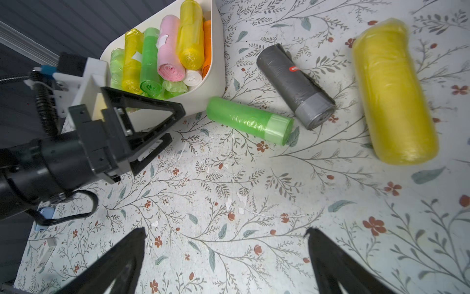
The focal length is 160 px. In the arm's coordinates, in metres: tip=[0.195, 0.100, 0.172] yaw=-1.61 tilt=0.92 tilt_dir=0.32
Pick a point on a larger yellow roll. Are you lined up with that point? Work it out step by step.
Larger yellow roll: at (404, 136)
Going straight down, the gripper lands at: (277, 224)
Offset right in the picture ≈ 0.146 m
Offset up in the picture ≈ 0.085 m
Picture right, in the arm's axes = (cos(yaw), sin(yaw)) = (cos(-1.61), sin(-1.61)) = (-0.039, -0.999)
Picture up, in the arm's axes = (-sin(yaw), cos(yaw)) = (0.999, -0.039)
Move = offset right × picture right + offset up × picture up = 0.146 × (-0.039, -0.999) + 0.085 × (0.999, -0.039) = (0.079, -0.149) m
New position = tip + move = (0.195, 0.100) + (0.079, -0.149) = (0.274, -0.049) m
Length of the move = √(0.079² + (-0.149)²) = 0.169 m
Lined up (within 0.02 m)? 0.169 ≥ 0.02, so no
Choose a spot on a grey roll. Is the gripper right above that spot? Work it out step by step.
Grey roll: at (311, 103)
Going straight down, the gripper lands at: (277, 224)
Offset right in the picture ≈ 0.066 m
Offset up in the picture ≈ 0.145 m
Picture right, in the arm's axes = (cos(yaw), sin(yaw)) = (cos(-1.61), sin(-1.61)) = (-0.039, -0.999)
Picture up, in the arm's axes = (-sin(yaw), cos(yaw)) = (0.999, -0.039)
Move = offset right × picture right + offset up × picture up = 0.066 × (-0.039, -0.999) + 0.145 × (0.999, -0.039) = (0.142, -0.072) m
New position = tip + move = (0.195, 0.100) + (0.142, -0.072) = (0.337, 0.028) m
Length of the move = √(0.142² + (-0.072)²) = 0.159 m
Lined up (within 0.02 m)? 0.159 ≥ 0.02, so no
